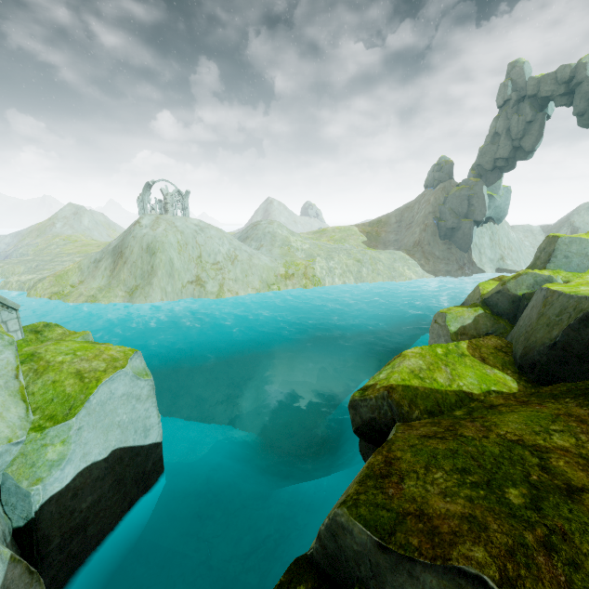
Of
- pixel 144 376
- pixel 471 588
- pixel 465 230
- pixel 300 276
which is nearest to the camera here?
pixel 471 588

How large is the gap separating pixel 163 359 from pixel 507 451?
2655cm

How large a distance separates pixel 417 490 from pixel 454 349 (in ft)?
20.8

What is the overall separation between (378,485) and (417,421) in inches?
107

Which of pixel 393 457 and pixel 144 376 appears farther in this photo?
pixel 144 376

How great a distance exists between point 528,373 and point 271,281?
29.7 m

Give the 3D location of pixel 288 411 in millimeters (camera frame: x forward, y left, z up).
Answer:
(24003, 482, -9427)

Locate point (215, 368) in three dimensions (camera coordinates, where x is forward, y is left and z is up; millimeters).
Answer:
(27175, 7253, -6753)

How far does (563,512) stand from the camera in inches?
137

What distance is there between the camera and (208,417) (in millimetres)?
23898

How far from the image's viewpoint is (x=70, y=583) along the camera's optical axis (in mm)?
7086

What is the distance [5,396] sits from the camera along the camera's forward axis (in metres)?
6.65

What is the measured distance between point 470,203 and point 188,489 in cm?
5182

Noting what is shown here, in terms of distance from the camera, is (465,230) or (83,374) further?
(465,230)

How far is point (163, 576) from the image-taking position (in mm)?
9103

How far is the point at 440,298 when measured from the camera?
41.3m

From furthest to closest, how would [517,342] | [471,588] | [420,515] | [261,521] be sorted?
[261,521] > [517,342] > [420,515] > [471,588]

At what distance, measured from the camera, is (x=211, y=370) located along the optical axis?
2686cm

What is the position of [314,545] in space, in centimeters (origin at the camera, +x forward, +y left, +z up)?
(517, -35, -438)

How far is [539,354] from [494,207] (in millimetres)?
49479

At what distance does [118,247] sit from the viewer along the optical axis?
33052 millimetres

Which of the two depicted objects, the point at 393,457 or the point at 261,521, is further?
the point at 261,521

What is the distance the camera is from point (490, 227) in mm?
50550
